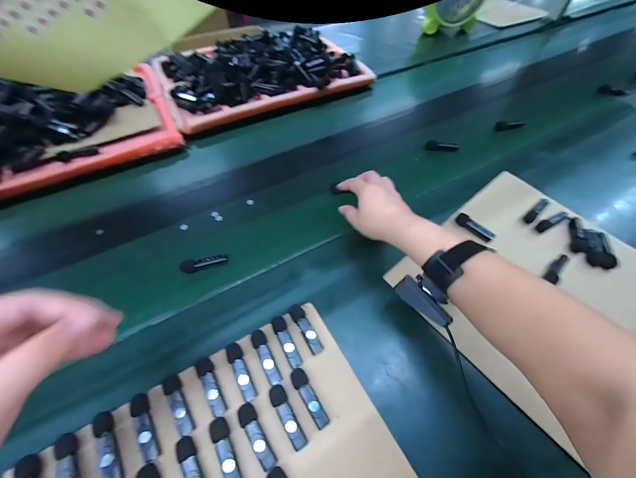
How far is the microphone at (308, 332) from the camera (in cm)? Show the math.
Edge pixels: (292, 305), (319, 353)
True size parallel to the image plane ≈ 7.0 cm
Size in the image = √((319 − 292)² + (353 − 305)²) = 55 px
Focal length ≈ 280 px
Depth = focal length × true size / size in the image = 280 × 7.0 / 55 = 35.6 cm
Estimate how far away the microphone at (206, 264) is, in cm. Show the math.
Edge pixels: (179, 267), (228, 260)
True size parallel to the image plane ≈ 7.5 cm
Size in the image = √((228 − 179)² + (267 − 260)²) = 49 px
Depth = focal length × true size / size in the image = 280 × 7.5 / 49 = 42.9 cm
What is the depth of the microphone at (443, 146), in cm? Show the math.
Edge pixels: (424, 145), (459, 146)
True size parallel to the image plane ≈ 7.3 cm
Size in the image = √((459 − 424)² + (146 − 145)²) = 35 px
Depth = focal length × true size / size in the image = 280 × 7.3 / 35 = 58.4 cm
